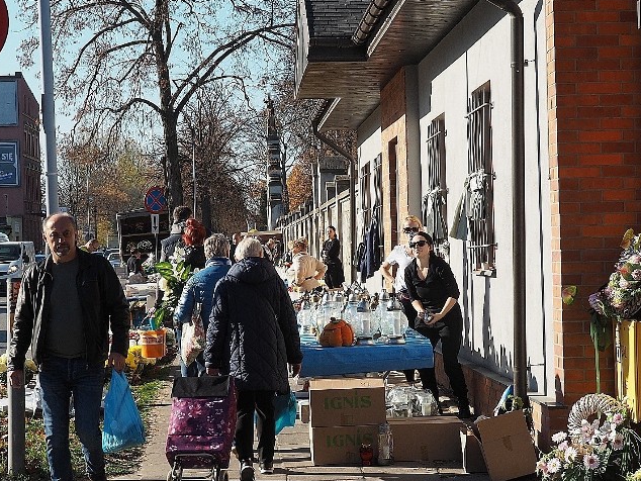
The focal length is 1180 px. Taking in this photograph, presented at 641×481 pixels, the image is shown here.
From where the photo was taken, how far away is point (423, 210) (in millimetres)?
15563

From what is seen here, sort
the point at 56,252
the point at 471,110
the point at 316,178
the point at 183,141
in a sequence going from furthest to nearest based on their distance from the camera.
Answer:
the point at 183,141 > the point at 316,178 > the point at 471,110 > the point at 56,252

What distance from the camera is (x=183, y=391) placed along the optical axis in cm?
798

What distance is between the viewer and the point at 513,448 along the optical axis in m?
7.94

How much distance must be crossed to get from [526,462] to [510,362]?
7.85ft

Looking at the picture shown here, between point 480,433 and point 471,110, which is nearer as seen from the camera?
point 480,433

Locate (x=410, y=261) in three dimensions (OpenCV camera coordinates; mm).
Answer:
(880, 202, 11467)

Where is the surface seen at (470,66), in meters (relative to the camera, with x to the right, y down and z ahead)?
(1.48, -1.72, 11.68)

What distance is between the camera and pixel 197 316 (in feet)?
30.7

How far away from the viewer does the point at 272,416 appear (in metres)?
8.64

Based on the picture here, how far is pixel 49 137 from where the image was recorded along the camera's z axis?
1130 cm

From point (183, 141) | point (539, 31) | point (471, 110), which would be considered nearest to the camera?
point (539, 31)

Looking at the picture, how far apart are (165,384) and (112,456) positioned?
5262mm

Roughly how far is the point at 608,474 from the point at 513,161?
245cm

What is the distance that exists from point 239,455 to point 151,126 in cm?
2094

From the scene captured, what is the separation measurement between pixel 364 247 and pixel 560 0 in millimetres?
12571

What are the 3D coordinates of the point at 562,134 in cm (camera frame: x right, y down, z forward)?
(163, -71, 799)

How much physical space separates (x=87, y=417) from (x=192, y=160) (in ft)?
163

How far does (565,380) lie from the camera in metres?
8.00

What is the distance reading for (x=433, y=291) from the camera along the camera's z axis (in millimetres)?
10985

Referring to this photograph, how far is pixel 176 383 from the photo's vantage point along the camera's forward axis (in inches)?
317

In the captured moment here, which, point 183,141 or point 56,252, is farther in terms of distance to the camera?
point 183,141

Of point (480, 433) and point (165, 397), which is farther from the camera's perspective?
point (165, 397)
